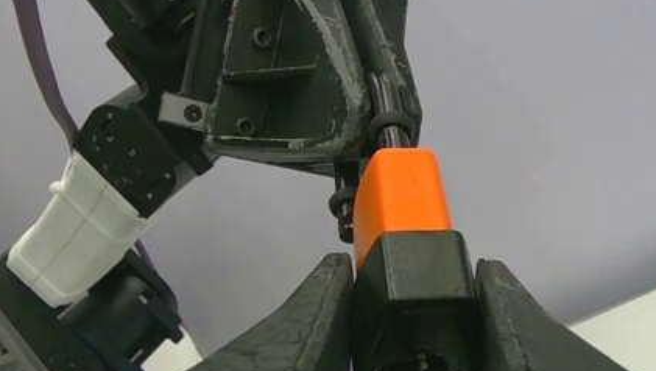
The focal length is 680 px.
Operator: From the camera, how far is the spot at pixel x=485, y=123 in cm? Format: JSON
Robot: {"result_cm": 77.7}
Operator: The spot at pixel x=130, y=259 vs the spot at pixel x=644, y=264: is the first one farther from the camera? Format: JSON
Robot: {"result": false}
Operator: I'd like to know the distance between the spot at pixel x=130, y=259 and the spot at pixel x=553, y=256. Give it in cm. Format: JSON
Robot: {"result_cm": 54.3}
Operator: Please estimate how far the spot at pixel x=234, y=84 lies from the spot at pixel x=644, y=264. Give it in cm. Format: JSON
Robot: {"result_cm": 82.2}
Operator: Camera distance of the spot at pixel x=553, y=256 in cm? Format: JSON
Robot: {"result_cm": 86.2}
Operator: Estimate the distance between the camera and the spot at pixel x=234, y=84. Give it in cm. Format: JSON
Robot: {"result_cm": 22.0}
